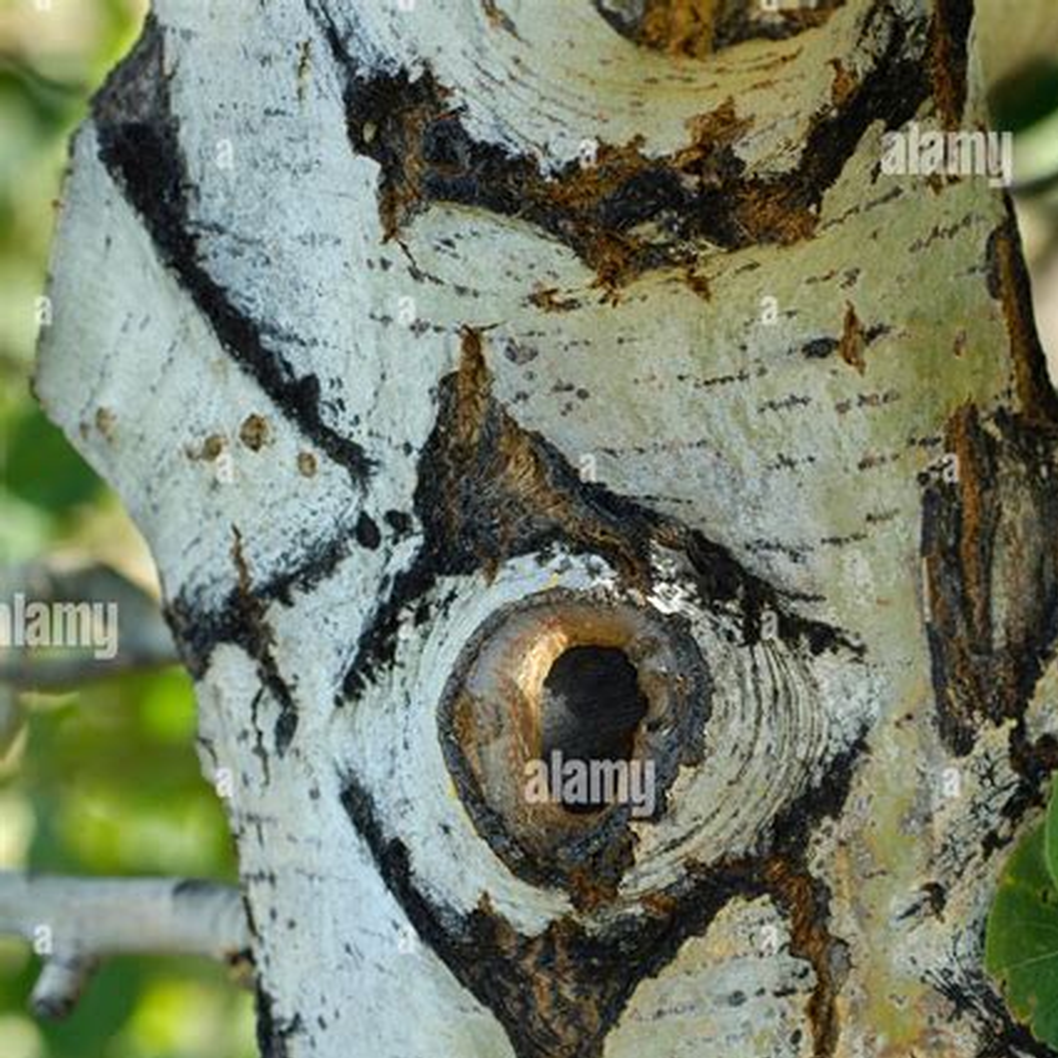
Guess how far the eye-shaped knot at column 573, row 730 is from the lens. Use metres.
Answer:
About 0.772 m
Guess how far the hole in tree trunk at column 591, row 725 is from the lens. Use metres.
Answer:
About 0.773 m
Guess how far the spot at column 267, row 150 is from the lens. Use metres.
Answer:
About 0.808 m
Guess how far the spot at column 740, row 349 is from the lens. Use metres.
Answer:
About 0.785 m
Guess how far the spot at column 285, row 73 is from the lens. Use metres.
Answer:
About 0.797 m
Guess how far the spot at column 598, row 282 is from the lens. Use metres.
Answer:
About 0.768 m
